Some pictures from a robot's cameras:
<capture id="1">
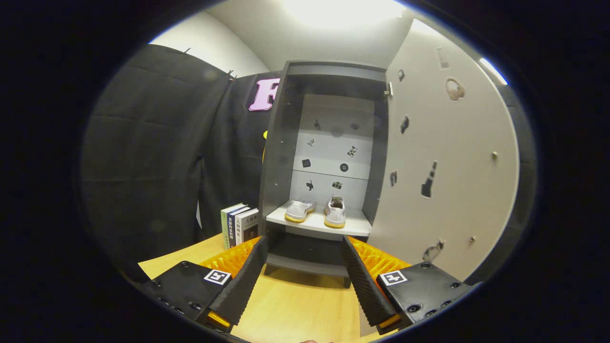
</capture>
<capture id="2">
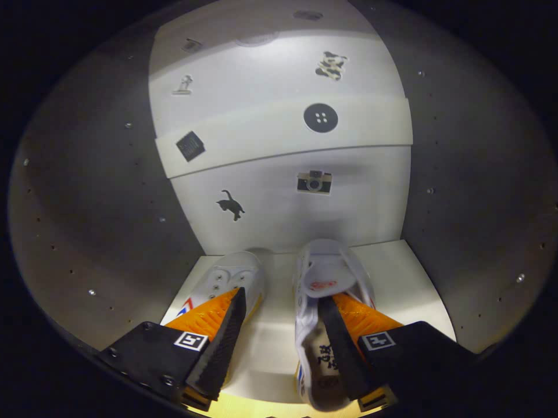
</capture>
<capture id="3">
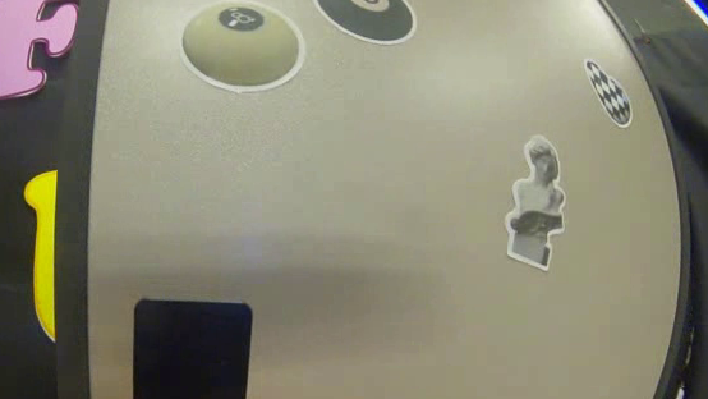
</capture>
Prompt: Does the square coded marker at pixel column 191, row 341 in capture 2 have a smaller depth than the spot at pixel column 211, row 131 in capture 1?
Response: Yes

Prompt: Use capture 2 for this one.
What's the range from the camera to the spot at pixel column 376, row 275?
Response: 20.1 cm

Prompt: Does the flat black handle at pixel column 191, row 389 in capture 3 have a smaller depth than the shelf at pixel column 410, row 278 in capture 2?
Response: Yes

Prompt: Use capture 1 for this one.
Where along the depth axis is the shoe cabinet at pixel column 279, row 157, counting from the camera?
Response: 51.2 cm

